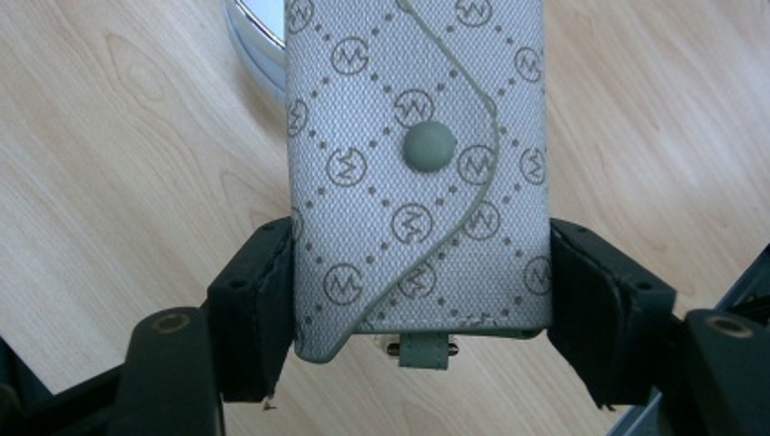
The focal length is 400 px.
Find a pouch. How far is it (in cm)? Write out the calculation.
Position in the image: (418, 164)
Endpoints: (291, 186), (545, 178)
Apparent size = √((545 − 291)² + (186 − 178)²) = 254 px
Real size ≈ 5.4 cm
Distance from the camera = focal length × real size ÷ apparent size = 400 × 5.4 ÷ 254 = 8.5 cm
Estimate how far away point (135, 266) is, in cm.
21.1
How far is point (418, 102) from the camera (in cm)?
8.1
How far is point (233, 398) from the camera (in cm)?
7.2
